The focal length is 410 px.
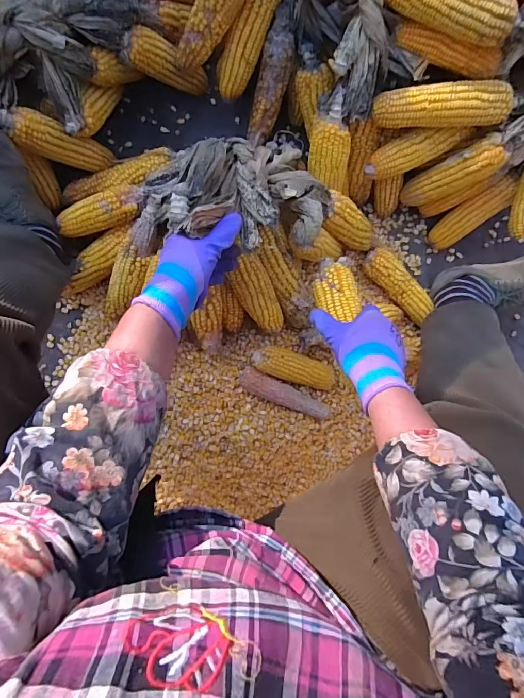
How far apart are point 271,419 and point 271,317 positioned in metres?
0.18

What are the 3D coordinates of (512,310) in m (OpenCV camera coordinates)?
(0.511, -0.083, 0.851)

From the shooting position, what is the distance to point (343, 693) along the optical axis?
200 millimetres

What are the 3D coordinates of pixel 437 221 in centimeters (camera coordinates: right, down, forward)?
(33.6, -24.9, 77.9)

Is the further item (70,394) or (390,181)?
(390,181)

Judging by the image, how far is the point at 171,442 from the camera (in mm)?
702

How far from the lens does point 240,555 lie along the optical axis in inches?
14.42

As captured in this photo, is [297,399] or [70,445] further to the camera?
[297,399]

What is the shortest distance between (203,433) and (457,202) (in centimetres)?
60.2

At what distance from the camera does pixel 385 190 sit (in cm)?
73.0

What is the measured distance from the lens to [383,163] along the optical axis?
0.63 meters

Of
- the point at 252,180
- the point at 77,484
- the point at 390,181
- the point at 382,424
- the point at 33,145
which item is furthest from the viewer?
the point at 390,181

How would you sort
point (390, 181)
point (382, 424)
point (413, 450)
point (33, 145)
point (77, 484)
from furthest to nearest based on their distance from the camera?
point (390, 181) > point (33, 145) > point (382, 424) > point (413, 450) > point (77, 484)

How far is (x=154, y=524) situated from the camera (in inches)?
16.02

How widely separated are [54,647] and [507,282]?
0.73 meters

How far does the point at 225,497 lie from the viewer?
755 millimetres

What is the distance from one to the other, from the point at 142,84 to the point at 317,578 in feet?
2.58

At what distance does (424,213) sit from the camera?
0.75 m

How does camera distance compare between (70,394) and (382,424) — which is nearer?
(70,394)

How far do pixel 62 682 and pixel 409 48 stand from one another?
0.75 meters

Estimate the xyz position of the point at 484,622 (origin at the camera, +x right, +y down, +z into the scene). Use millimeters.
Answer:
(146, 178, 290)

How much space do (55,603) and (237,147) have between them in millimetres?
501

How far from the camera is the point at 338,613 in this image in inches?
15.08
